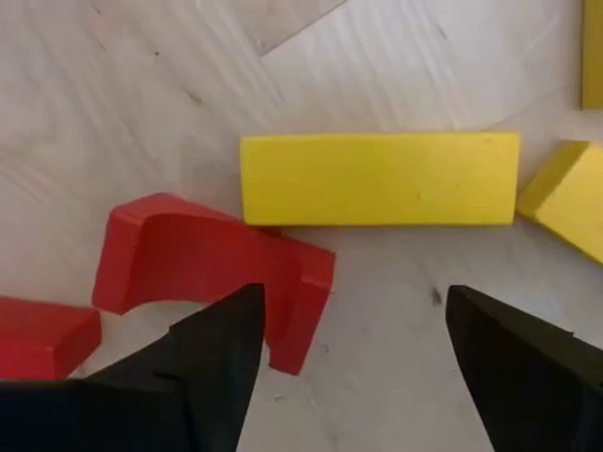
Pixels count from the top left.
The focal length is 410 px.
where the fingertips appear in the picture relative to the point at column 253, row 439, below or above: Above.
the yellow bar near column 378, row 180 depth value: 11.0 centimeters.
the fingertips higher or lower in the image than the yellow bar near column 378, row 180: Lower.
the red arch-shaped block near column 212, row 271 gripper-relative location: Left 4.4 centimeters; up 0.1 centimeters; forward 1.3 centimeters.
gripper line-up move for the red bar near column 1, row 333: Left 10.9 centimeters; down 1.7 centimeters.
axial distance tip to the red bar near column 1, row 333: 0.7 centimeters.
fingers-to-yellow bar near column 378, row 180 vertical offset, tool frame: Up 2.9 centimeters.
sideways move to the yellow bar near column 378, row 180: Right 0.4 centimeters.
